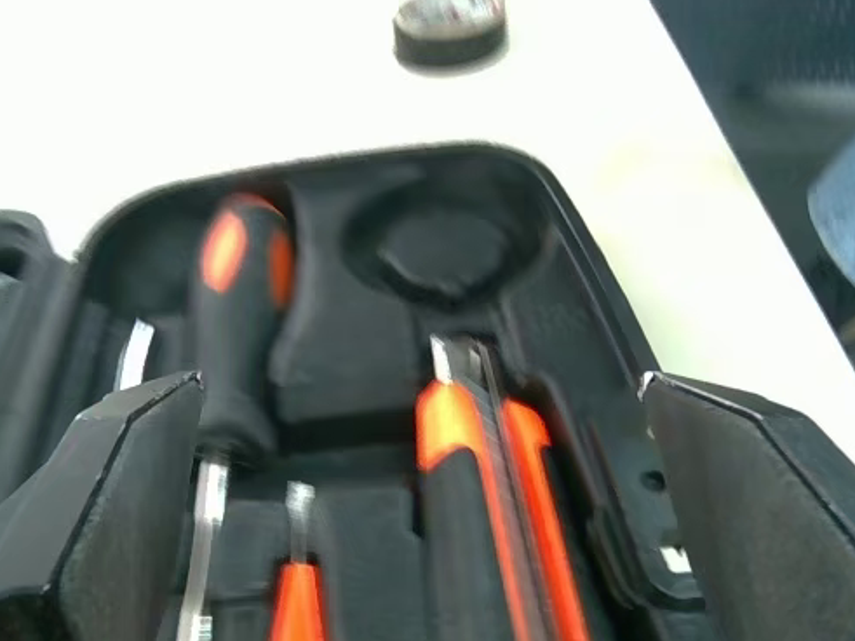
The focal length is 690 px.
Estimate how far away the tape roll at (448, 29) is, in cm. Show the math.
Actual size ≈ 4.7 cm
Endpoints: (394, 29), (505, 29)
Apparent size = 505 - 394 = 111 px
Distance = focal length · actual size / apparent size = 690 · 4.7 / 111 = 29.2 cm
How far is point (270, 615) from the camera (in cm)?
12.7
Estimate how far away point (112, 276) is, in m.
0.194
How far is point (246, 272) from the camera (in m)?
0.182
